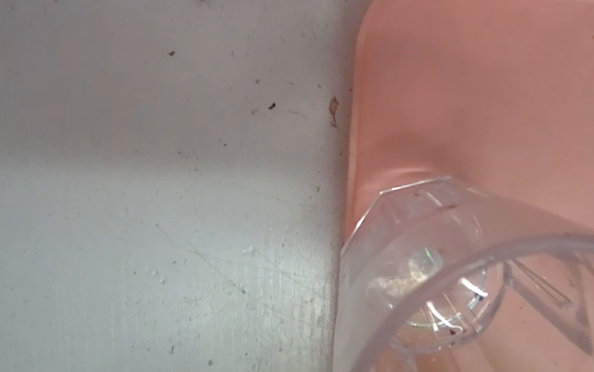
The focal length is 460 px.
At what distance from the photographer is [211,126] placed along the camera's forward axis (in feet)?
0.597

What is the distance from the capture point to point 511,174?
18.0 centimetres

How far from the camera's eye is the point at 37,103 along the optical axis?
18.2cm

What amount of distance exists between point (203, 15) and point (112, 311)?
117mm

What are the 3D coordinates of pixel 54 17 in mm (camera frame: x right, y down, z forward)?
(-89, -59, 176)

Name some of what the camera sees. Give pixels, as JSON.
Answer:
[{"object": "short clear glass", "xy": [526, 323]}]

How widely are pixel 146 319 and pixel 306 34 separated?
0.413 feet

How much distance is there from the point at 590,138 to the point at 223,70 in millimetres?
149

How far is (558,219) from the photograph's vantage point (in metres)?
0.183

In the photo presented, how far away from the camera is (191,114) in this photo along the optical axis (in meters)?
0.181

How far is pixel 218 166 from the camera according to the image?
0.185 meters

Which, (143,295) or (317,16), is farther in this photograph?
(143,295)

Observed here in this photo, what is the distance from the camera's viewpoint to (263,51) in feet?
0.577

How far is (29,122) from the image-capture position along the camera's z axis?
0.601 feet

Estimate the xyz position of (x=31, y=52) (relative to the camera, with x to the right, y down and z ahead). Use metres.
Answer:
(-0.099, -0.047, 0.178)

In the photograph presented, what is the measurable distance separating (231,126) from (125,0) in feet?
0.191

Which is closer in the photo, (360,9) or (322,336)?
(360,9)
